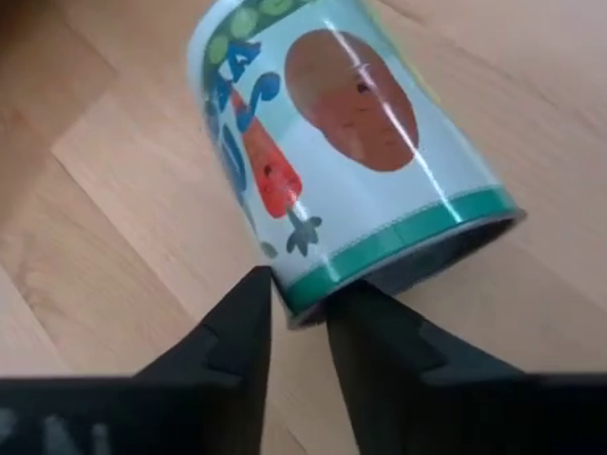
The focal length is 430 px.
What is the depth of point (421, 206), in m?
0.082
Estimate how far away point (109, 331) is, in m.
0.161
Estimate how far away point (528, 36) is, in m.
0.155
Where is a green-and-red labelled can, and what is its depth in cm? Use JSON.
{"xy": [374, 199], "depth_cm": 8.4}
